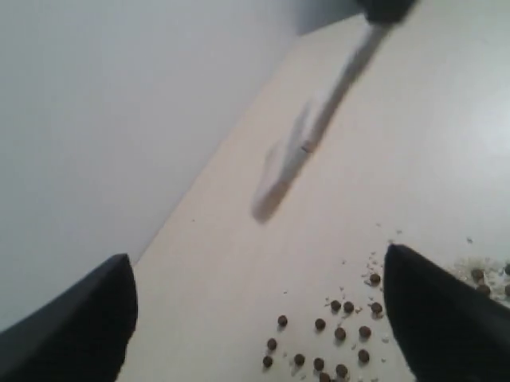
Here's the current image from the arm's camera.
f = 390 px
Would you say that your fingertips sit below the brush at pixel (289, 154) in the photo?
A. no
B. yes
B. yes
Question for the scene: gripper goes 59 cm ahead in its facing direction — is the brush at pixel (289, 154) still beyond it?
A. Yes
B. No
B. No
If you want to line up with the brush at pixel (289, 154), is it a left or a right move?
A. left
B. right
B. right
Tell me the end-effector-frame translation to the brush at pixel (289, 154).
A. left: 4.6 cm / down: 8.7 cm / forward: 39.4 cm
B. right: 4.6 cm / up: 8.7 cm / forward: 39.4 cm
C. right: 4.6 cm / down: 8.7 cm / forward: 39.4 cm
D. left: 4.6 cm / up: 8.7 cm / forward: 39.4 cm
C. right: 4.6 cm / down: 8.7 cm / forward: 39.4 cm
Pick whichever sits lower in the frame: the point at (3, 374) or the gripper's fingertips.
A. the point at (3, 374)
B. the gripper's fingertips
A. the point at (3, 374)
